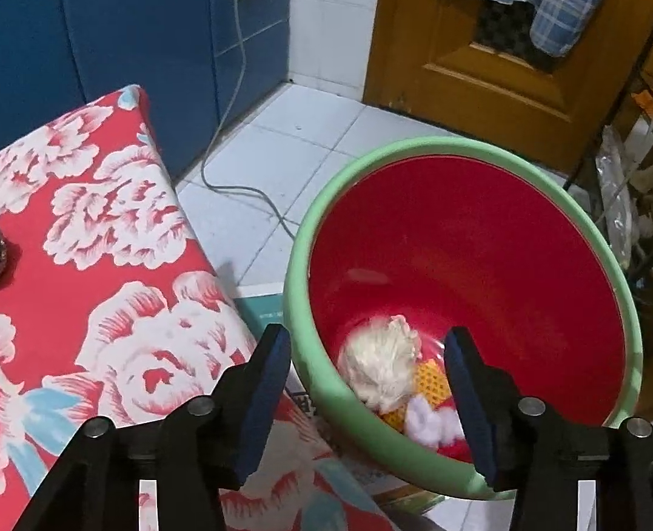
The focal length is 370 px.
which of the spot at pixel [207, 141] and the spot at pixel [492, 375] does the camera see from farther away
The spot at pixel [207, 141].

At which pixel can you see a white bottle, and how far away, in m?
Not visible.

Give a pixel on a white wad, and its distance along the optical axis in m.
[427, 426], 0.336 meters

